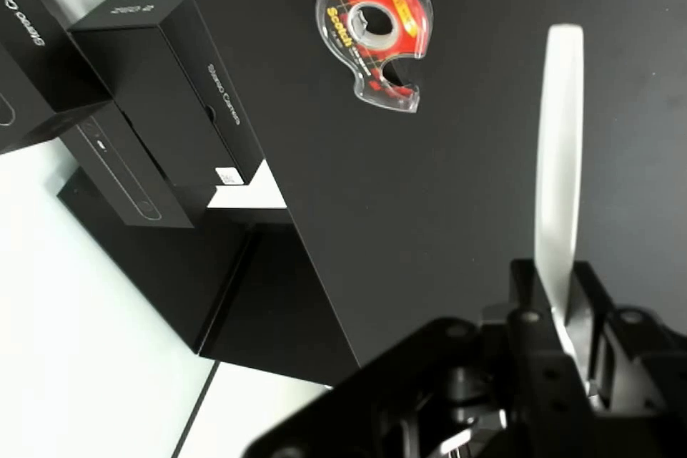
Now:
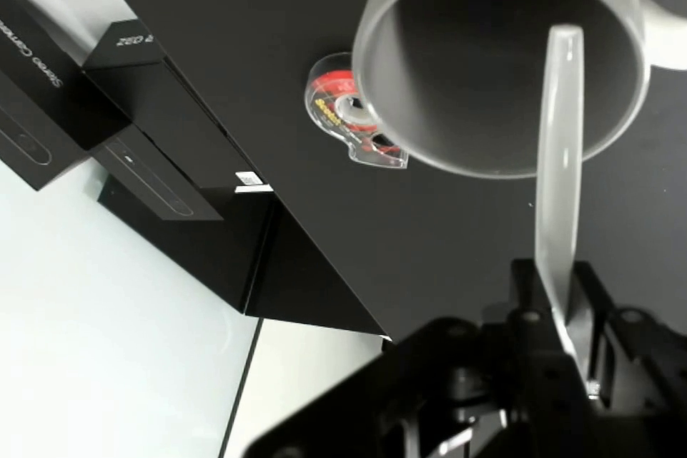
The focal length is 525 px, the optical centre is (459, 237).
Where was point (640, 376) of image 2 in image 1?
on the gripper
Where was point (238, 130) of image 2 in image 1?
[233, 61]
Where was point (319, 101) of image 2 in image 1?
[332, 10]
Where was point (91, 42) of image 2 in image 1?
[83, 17]
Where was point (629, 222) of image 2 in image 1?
[644, 211]
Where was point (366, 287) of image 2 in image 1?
[345, 294]
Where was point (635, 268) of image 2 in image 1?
[644, 277]
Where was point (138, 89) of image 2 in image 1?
[125, 58]
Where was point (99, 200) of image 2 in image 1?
[59, 195]
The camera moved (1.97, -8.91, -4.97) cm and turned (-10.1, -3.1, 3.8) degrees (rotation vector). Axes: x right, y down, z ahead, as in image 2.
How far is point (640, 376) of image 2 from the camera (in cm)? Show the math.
In image 1: it moves with the camera, so can't triangulate
Depth by eye ~ 10.5 cm
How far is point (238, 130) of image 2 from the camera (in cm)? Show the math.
In image 1: (233, 61)
Lens distortion: small
Corrected for the turn = (233, 61) rotated by (10.1, 3.1, -3.8) degrees = (236, -28)
Parallax in y = -28 - 130 = -158 px
Pixels from centre = -28 - 237 = -265 px
Depth = (focal length * move down - pixels from centre * move ahead) / parallax = (525 * (-8.91) - (-265) * (-4.97)) / (-158) = (-4677.75 - 1317.05) / (-158) = -5994.8 / (-158) = 37.9 cm
